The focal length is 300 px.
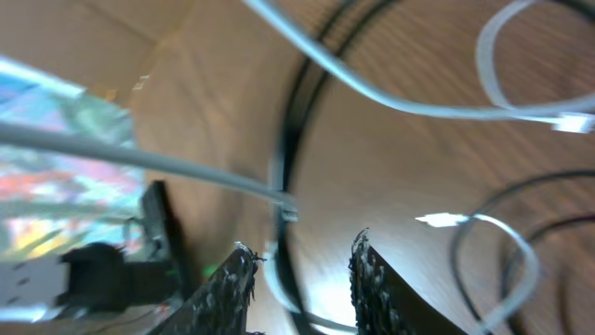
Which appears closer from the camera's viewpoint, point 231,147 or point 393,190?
point 393,190

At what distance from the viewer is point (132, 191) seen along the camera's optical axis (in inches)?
42.07

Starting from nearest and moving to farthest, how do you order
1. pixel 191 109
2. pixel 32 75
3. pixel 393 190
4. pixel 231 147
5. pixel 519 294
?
pixel 519 294
pixel 393 190
pixel 231 147
pixel 191 109
pixel 32 75

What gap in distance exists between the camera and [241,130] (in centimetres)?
48.5

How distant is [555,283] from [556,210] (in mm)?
53

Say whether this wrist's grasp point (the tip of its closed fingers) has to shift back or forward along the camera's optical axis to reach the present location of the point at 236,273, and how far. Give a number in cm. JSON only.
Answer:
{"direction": "back", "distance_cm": 1.7}

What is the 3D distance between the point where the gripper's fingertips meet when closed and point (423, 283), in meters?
0.222

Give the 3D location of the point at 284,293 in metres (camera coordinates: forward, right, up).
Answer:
(0.359, -0.013, -0.152)

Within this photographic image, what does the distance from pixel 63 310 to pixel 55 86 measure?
0.616m

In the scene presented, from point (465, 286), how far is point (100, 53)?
2.801ft

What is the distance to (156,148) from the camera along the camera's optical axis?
653mm

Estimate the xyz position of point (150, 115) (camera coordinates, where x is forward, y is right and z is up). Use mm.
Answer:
(713, -343, 119)

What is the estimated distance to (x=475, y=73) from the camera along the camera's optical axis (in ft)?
0.940

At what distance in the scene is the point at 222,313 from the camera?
0.065m

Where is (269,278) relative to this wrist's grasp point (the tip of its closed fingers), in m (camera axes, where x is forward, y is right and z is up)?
(0.283, -0.032, -0.107)

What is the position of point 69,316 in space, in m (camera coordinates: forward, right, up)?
(0.343, -0.259, -0.173)

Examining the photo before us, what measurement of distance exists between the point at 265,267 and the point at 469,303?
23.0 cm

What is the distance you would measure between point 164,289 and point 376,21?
467 mm

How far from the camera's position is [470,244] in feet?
0.836

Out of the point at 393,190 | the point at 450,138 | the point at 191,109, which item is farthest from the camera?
the point at 191,109

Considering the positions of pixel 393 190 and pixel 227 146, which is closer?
pixel 393 190

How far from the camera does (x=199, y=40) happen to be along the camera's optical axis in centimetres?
65.1

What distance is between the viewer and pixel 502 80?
270 mm

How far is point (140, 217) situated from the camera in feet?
1.855

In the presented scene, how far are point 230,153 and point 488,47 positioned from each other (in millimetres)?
365

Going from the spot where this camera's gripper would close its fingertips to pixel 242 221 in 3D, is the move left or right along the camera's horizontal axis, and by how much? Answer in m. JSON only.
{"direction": "left", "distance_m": 0.075}
